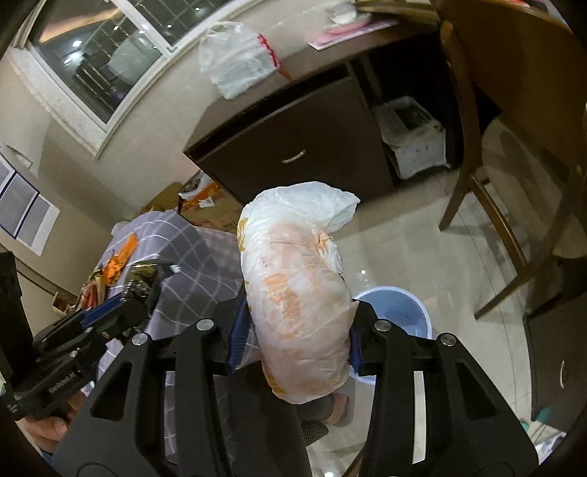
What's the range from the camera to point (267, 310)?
3.2 in.

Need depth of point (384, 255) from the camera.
32.1 in.

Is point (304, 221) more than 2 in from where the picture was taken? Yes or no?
Yes.

